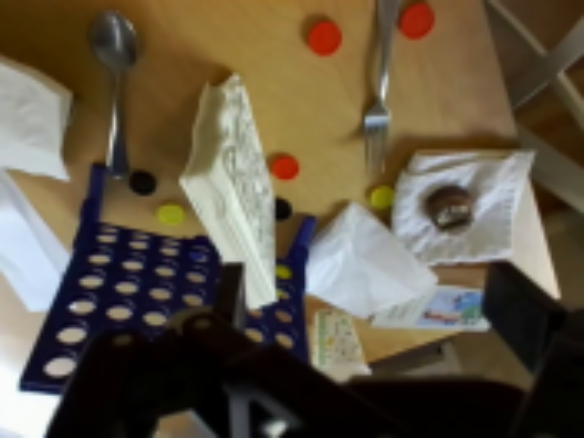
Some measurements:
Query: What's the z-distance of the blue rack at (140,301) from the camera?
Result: 45.5 cm
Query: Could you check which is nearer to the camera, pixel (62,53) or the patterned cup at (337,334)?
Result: pixel (62,53)
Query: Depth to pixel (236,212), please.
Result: 35.6 cm
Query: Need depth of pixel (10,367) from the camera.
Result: 78.4 cm
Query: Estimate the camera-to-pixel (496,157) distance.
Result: 51.8 cm
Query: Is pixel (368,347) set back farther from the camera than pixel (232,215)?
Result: yes
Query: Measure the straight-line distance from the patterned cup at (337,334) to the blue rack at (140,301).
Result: 32.7 cm
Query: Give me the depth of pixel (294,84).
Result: 46.7 cm
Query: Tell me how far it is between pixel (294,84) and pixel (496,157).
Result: 24.8 cm
